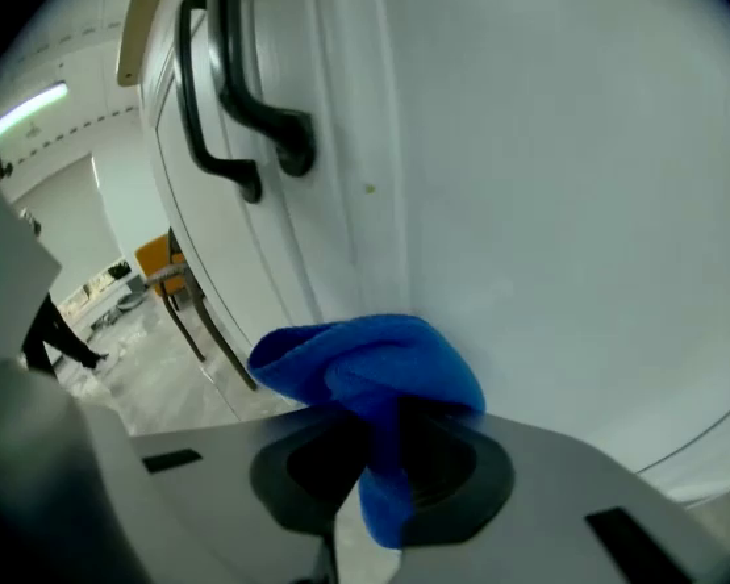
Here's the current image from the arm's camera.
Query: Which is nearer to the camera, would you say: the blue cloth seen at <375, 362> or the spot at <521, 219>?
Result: spot at <521, 219>
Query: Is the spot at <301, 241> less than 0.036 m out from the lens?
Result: No
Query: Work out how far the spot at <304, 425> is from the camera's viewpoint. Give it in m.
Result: 0.064
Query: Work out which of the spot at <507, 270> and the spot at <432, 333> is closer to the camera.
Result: spot at <507, 270>
